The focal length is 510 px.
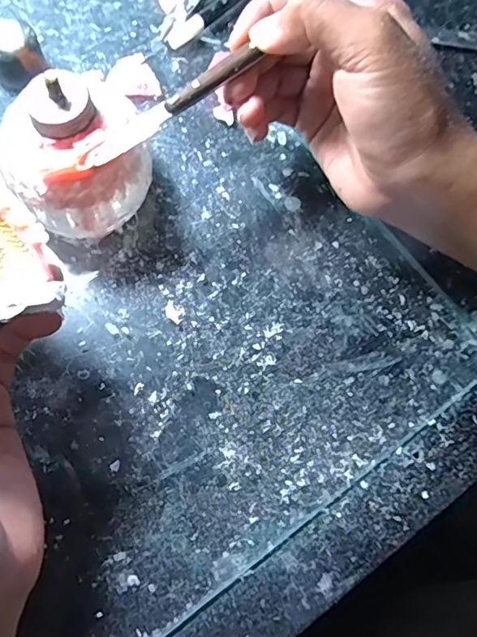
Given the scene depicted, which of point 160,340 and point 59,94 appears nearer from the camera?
point 59,94

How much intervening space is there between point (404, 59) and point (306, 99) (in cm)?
6.9

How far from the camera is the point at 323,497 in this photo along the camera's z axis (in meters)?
0.248

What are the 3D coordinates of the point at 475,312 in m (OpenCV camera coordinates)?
(0.125, -0.004, 0.286)

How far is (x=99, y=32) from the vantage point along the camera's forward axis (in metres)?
0.312

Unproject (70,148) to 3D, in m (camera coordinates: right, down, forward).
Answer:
(-0.074, -0.075, 0.219)

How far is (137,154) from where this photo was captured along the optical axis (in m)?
0.244

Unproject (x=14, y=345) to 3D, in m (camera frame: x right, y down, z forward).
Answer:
(-0.095, 0.011, 0.210)

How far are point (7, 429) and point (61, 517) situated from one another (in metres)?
0.054

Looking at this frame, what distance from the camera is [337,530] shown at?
24.5 cm

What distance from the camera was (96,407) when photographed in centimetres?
24.5

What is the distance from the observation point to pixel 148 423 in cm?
24.7

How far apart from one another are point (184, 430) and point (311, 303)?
94 mm

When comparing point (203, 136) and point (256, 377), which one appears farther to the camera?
point (203, 136)

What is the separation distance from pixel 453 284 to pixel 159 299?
0.158 m

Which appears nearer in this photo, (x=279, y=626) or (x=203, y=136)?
(x=279, y=626)

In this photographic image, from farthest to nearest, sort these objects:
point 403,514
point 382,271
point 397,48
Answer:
point 382,271
point 403,514
point 397,48

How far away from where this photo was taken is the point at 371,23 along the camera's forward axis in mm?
195

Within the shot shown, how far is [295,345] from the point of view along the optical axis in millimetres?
267

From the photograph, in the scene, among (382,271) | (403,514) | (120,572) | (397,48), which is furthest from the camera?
(382,271)

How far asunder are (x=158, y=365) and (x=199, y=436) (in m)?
0.040

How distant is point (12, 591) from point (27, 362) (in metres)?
0.111

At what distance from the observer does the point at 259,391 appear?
258mm
